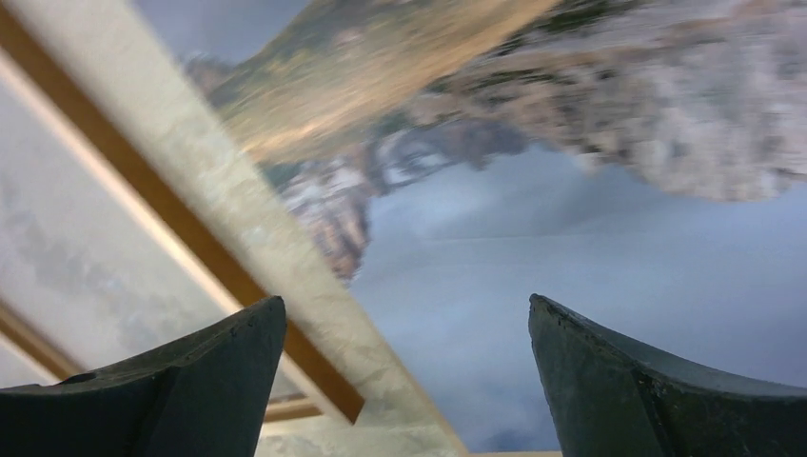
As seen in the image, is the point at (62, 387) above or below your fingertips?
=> Below.
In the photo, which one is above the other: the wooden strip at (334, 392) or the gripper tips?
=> The gripper tips.
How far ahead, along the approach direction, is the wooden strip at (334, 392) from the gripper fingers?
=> 2.9 centimeters.
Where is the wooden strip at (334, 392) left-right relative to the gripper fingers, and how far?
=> 4.9 centimeters left.
